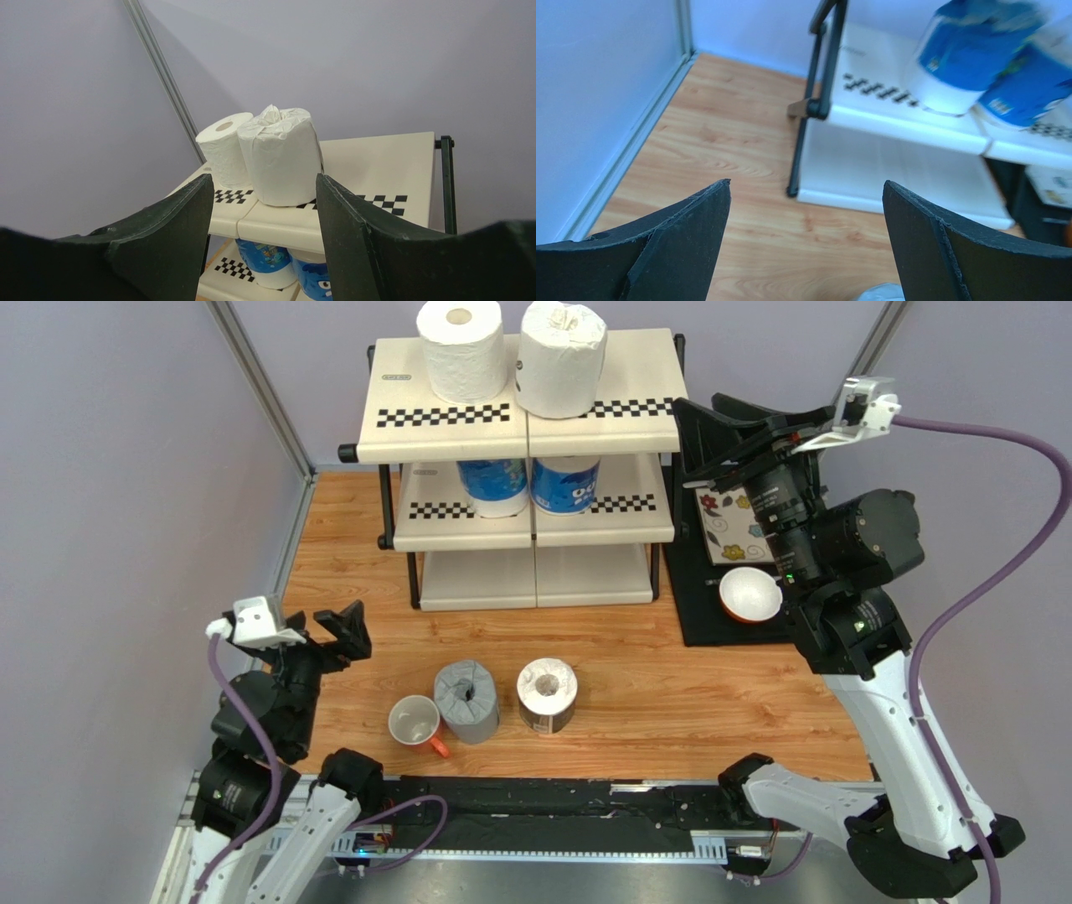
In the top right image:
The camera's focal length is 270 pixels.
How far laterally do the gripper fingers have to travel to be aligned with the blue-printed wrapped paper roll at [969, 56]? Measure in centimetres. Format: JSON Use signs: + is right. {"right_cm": 19.5}
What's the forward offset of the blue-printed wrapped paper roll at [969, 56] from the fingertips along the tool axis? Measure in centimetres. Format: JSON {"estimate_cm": 21.9}
